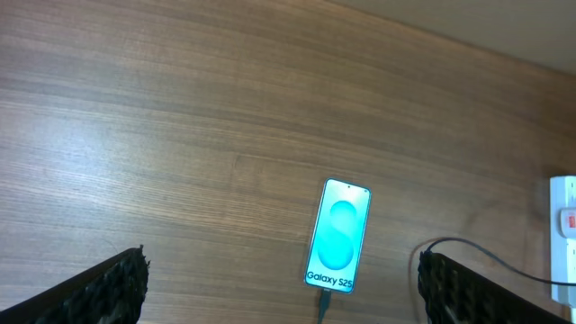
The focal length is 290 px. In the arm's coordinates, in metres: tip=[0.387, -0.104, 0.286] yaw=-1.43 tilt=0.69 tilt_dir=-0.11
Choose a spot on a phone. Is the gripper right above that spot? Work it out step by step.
Phone: pixel (345, 202)
Where the gripper would land: (242, 235)
Gap right in the picture: about 0.143 m
Gap up in the picture: about 0.046 m
Picture right, in the arm's axes = (cos(yaw), sin(yaw)) = (cos(-1.43), sin(-1.43)) = (0.140, -0.990)
Picture up, in the arm's axes = (-sin(yaw), cos(yaw)) = (0.990, 0.140)
Move = gap right * picture right + gap up * picture up = 0.143 * (0.140, -0.990) + 0.046 * (0.990, 0.140) = (0.066, -0.135) m
New position = tip + move = (0.387, -0.104) + (0.066, -0.135) = (0.453, -0.239) m
Length of the move = sqrt(0.066^2 + (-0.135)^2) = 0.150 m
Lined up (within 0.02 m)? 0.150 >= 0.02, so no
